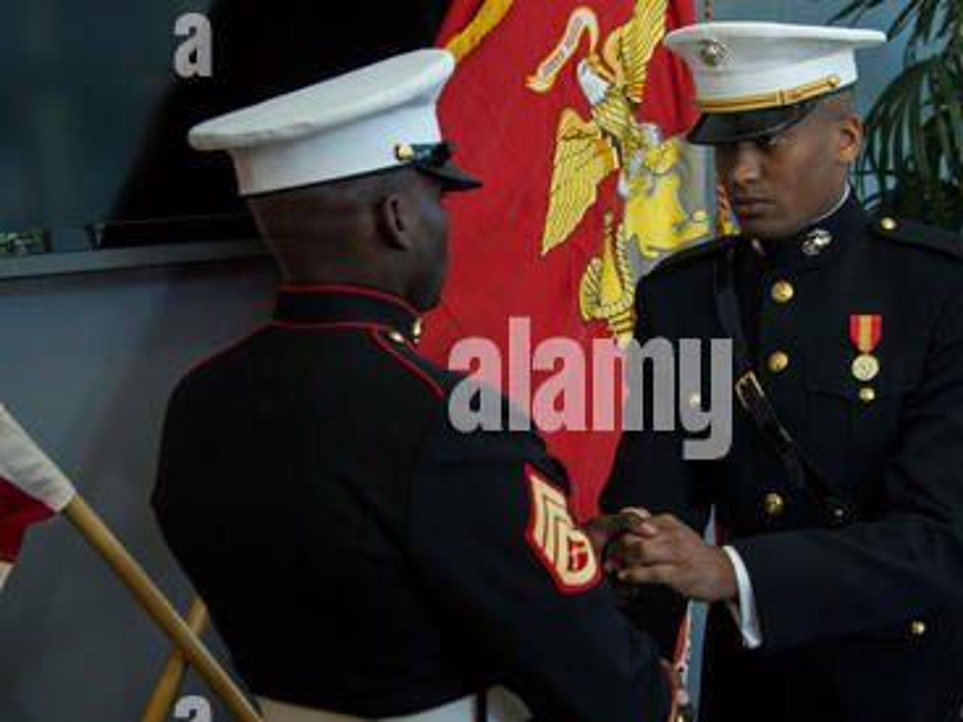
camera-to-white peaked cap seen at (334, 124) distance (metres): 1.98
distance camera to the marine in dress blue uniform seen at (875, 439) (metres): 2.38
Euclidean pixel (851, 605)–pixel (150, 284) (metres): 1.50
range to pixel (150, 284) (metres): 3.23
